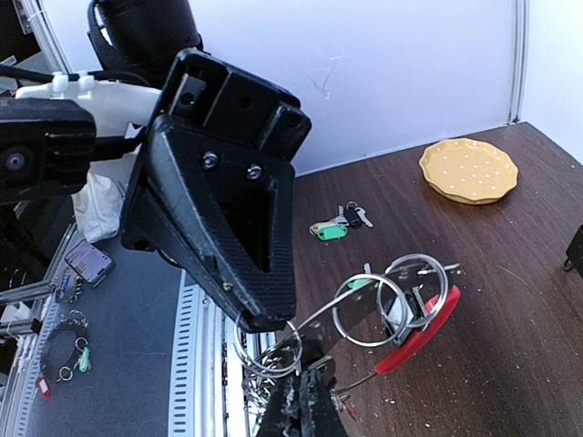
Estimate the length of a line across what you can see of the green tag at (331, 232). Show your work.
True size: about 4.9 cm
Opposite edges: (317, 235), (347, 230)
Size in pixels = sqrt((347 - 317)^2 + (235 - 230)^2) = 30 px
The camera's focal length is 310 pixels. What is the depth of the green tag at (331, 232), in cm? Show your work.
Distance from the camera = focal length * true size / size in pixels = 310 * 4.9 / 30 = 50.6 cm
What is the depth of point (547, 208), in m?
0.42
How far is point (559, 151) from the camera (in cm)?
51.3
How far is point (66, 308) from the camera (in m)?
0.51
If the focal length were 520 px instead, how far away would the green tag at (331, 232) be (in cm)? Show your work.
Distance from the camera = focal length * true size / size in pixels = 520 * 4.9 / 30 = 84.9 cm
